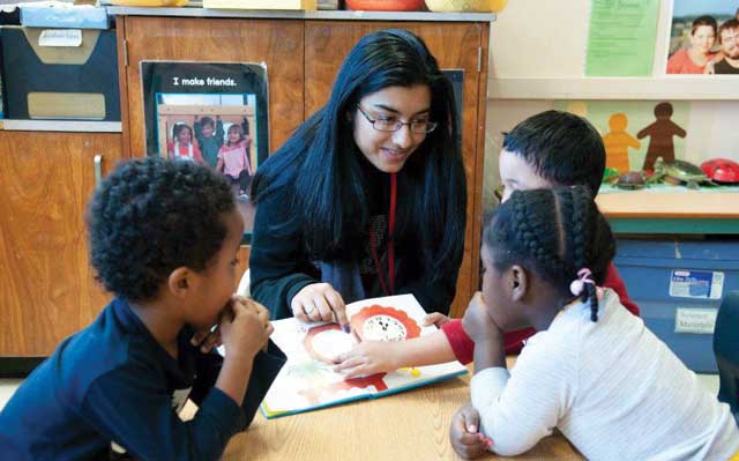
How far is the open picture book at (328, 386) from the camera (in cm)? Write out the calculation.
Edges: (261, 413), (464, 366)
Actual size ≈ 34.9 cm
Size in the image = √((464 − 261)² + (413 − 366)²) = 208 px
Focal length ≈ 710 px
Distance from the camera = focal length × actual size ÷ size in the image = 710 × 34.9 ÷ 208 = 119.1 cm
